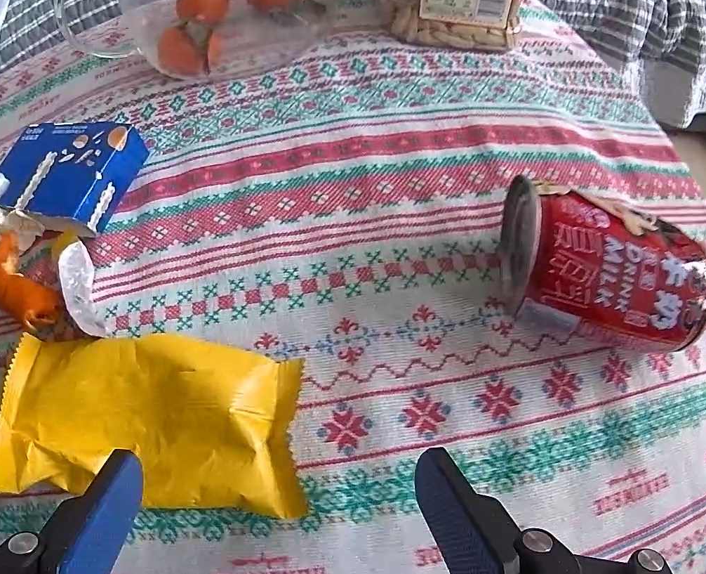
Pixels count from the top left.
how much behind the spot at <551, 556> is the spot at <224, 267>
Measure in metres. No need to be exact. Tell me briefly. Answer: Roughly 0.11 m farther from the camera.
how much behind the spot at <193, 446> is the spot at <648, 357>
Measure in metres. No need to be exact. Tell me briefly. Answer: Roughly 0.03 m farther from the camera.
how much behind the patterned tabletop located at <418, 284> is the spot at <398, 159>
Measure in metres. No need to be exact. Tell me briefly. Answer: Roughly 0.03 m farther from the camera.
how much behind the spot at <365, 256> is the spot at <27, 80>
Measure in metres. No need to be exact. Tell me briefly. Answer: Roughly 0.08 m farther from the camera.
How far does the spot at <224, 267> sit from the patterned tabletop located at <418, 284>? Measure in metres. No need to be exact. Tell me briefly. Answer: Around 0.08 m.
